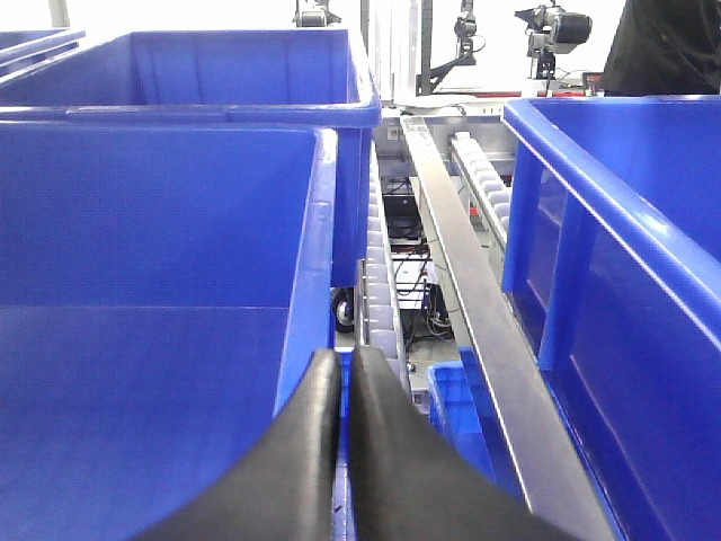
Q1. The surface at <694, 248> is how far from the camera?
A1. 0.226 meters.

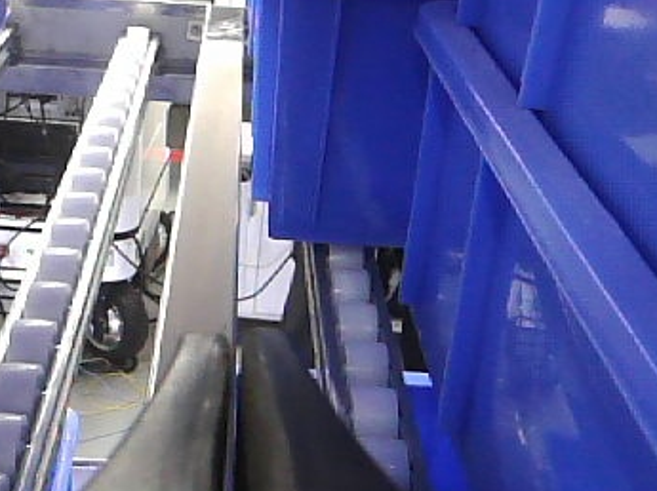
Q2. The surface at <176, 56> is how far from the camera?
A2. 0.938 meters.

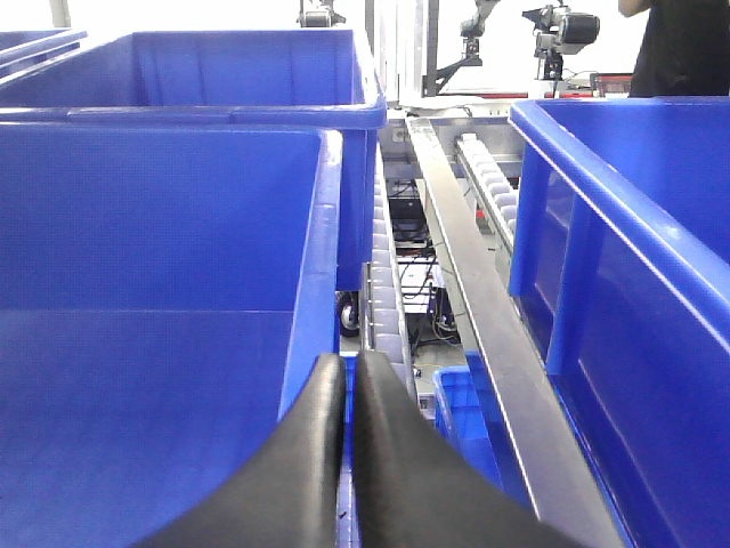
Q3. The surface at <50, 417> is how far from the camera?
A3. 0.375 meters.

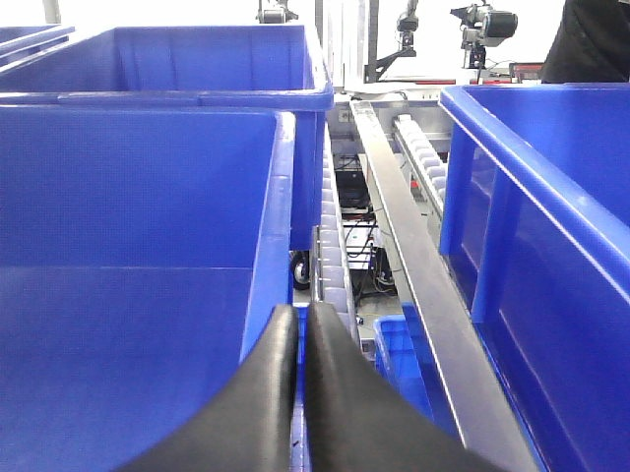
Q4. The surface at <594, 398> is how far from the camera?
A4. 0.255 meters.

